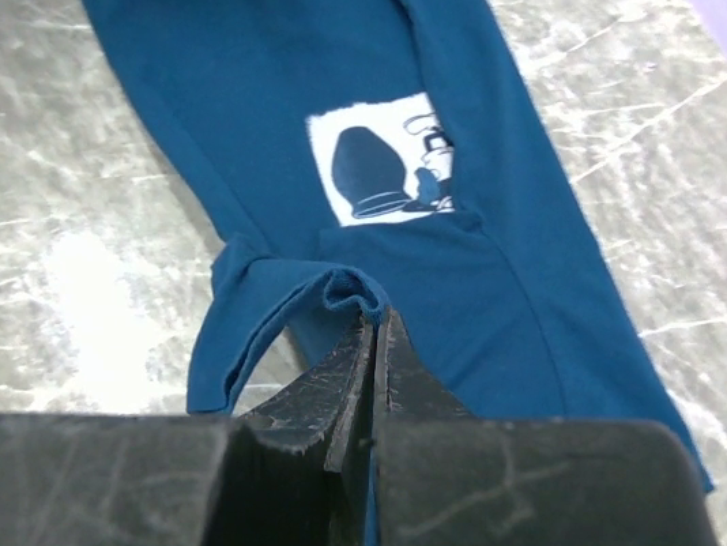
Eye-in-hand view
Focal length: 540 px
Next: the point at (715, 507) or the point at (616, 76), which is closer to the camera? Reply in plain English.
Of the point at (616, 76) and the point at (715, 507), the one nearer the lens is the point at (715, 507).
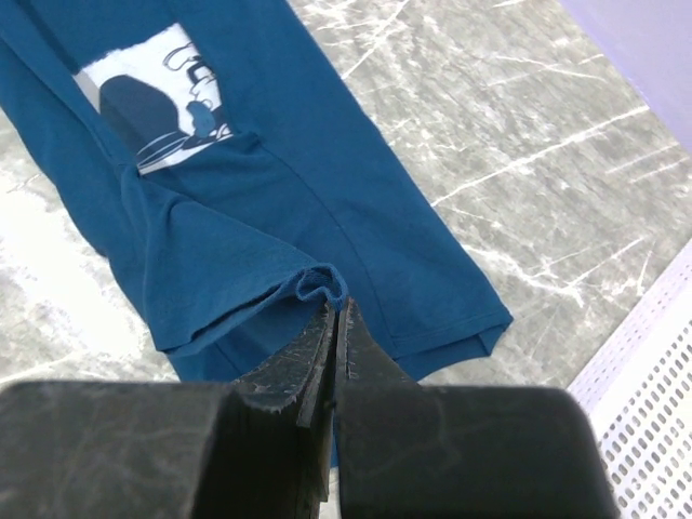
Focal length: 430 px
Next: the point at (75, 159) or the point at (528, 239), which is closer to the camera? Reply in plain English.
Of the point at (528, 239) and the point at (75, 159), the one nearer the lens is the point at (75, 159).
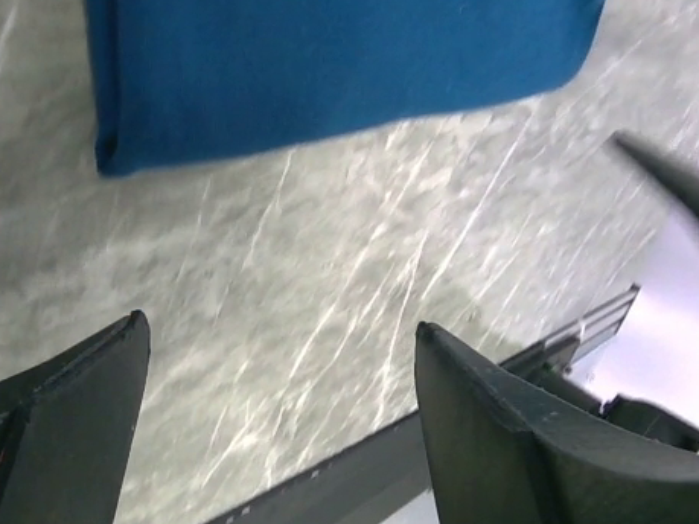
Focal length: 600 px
Next: the point at (392, 408) or the point at (105, 447), which is closer to the camera? Reply in plain English.
Of the point at (105, 447) and the point at (392, 408), the one nearer the lens is the point at (105, 447).
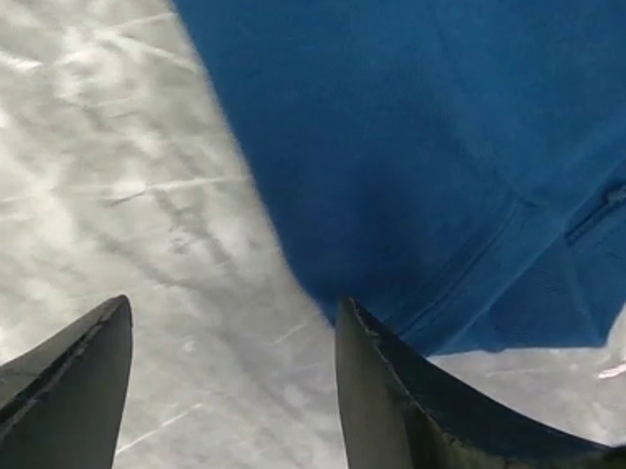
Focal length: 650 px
Next: the point at (364, 41) or the point at (247, 451), which is closer to the camera? Reply in plain English.
Of the point at (247, 451) and the point at (364, 41), the one nearer the lens is the point at (364, 41).
